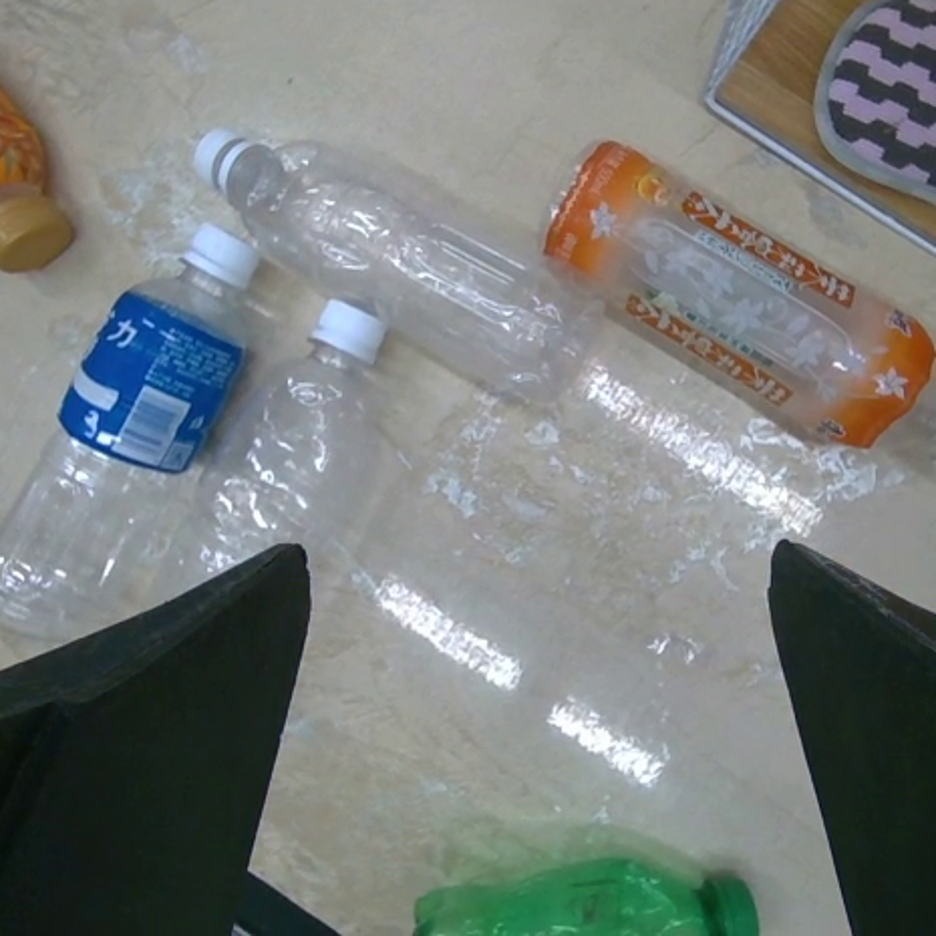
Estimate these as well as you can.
1. In a mirror-image copy of this photo, is the orange bottle seen at (840, 367) to the right or left of the green bottle seen at (606, 896)?
left
2. Which image direction, left or right, takes a centred tool away from the orange bottle seen at (840, 367)?
left
3. If pixels are streamed from the bottom row upward, does the orange bottle seen at (840, 367) arrive before the green bottle seen at (606, 896)?
no
4. Trimming the picture strip by strip from its top, does the orange bottle seen at (840, 367) survive longer than the green bottle seen at (606, 896)?
no
